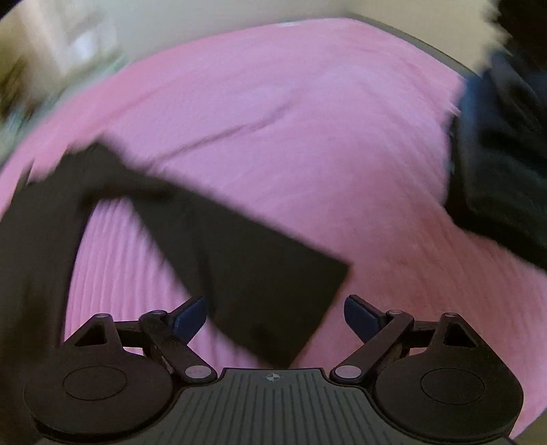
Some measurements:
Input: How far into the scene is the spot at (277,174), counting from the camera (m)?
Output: 0.283 meters
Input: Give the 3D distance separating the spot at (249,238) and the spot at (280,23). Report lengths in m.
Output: 0.985 meters
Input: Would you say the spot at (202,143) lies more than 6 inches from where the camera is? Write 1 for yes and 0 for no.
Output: 1
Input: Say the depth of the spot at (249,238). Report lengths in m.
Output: 0.244 meters
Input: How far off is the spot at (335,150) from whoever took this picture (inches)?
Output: 11.5 inches
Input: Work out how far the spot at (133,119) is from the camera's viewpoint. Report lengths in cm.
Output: 43.3 centimeters
